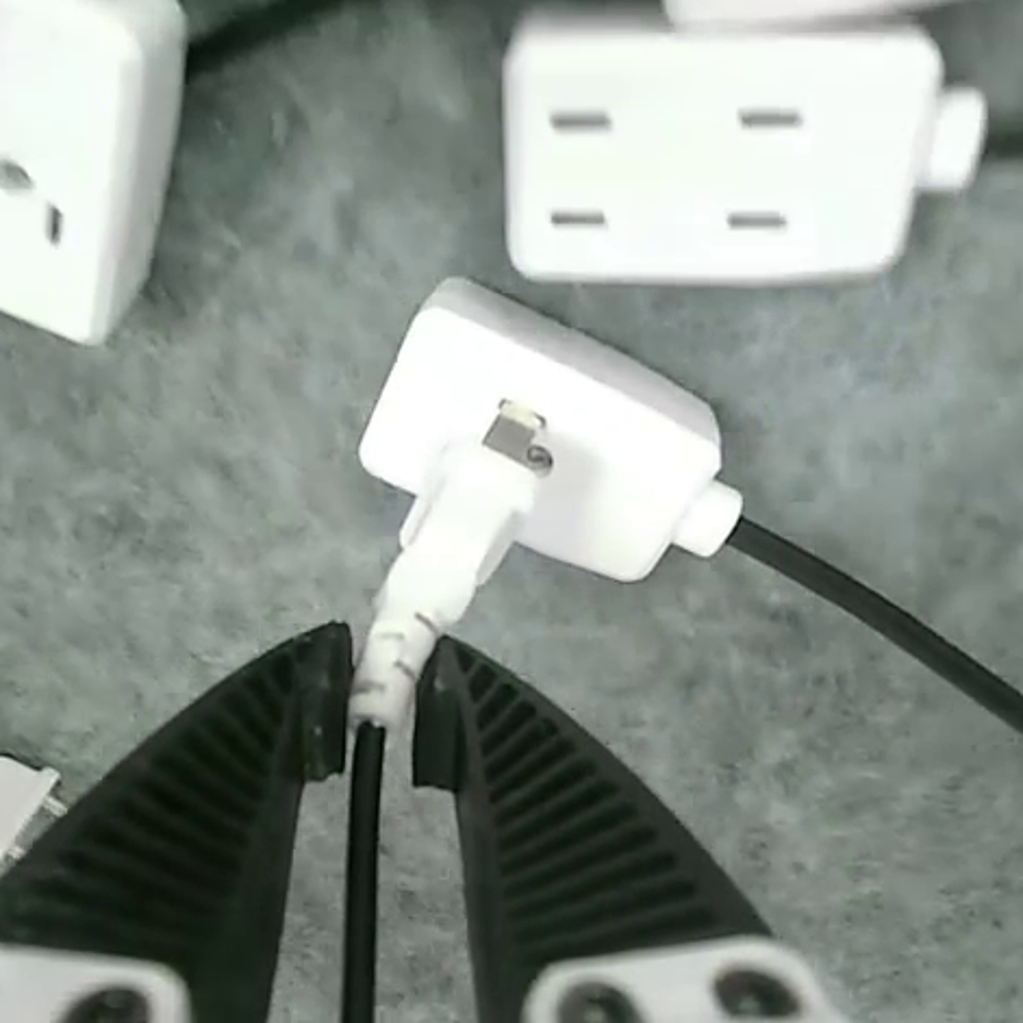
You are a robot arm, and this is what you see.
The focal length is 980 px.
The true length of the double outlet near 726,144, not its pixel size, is 6 centimetres.
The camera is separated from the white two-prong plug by 13 centimetres.
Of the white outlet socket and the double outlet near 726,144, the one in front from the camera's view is the double outlet.
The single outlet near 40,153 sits 13 centimetres from the camera.
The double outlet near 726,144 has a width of 3 centimetres.
